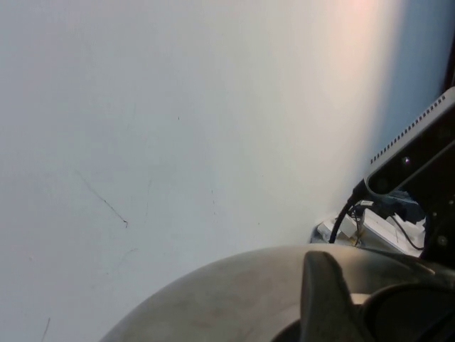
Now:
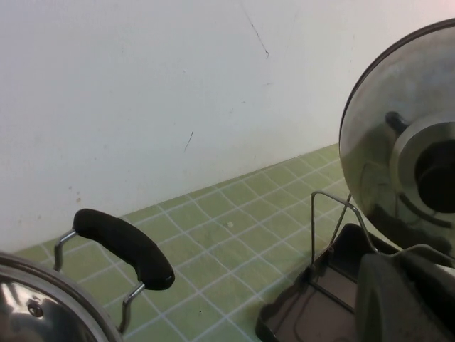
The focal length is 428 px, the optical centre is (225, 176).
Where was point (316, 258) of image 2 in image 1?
out of view
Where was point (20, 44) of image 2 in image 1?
out of view
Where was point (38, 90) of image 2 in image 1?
out of view
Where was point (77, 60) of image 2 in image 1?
out of view
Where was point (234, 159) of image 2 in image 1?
[103, 332]
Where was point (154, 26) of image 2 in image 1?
out of view
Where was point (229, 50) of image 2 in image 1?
[80, 226]
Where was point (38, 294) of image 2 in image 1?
out of view
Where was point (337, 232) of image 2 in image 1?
out of view
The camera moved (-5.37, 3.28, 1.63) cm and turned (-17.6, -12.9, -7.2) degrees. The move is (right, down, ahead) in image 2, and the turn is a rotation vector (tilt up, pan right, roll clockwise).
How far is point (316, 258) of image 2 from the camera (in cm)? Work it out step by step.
Match in image 1: out of view, so can't triangulate
Depth by eye ≈ 54.7 cm
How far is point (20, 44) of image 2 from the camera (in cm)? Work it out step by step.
Match in image 1: out of view, so can't triangulate
Depth by eye ≈ 33.3 cm
